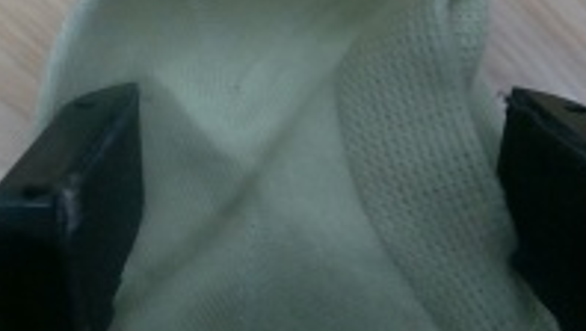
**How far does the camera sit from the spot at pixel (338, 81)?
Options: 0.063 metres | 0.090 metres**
0.090 metres

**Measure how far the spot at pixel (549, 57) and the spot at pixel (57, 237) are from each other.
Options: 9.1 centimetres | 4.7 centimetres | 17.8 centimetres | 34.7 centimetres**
9.1 centimetres

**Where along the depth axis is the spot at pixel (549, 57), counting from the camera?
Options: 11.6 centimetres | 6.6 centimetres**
11.6 centimetres

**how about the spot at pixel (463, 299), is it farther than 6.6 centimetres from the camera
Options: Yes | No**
Yes

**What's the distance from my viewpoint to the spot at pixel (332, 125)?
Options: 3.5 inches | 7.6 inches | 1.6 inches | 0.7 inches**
3.5 inches

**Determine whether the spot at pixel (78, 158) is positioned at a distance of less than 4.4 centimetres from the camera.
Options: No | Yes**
No

